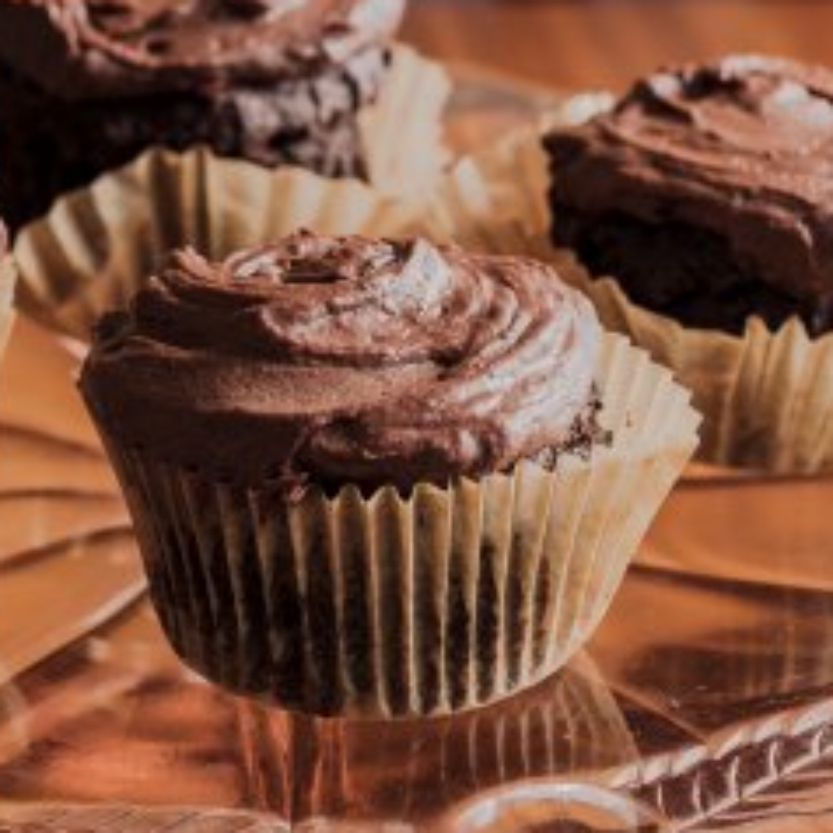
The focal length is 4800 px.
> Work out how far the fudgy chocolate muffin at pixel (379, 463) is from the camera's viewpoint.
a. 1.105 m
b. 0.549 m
b
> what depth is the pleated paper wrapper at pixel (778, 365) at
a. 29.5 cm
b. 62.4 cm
b
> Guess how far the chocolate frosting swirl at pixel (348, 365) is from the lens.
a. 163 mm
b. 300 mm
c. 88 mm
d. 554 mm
d
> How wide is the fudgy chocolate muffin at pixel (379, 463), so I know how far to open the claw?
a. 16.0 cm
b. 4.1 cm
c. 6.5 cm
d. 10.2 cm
c
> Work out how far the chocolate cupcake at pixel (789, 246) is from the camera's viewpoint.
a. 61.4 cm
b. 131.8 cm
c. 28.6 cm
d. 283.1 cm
a
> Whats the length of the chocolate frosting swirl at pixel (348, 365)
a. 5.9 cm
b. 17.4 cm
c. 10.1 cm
a
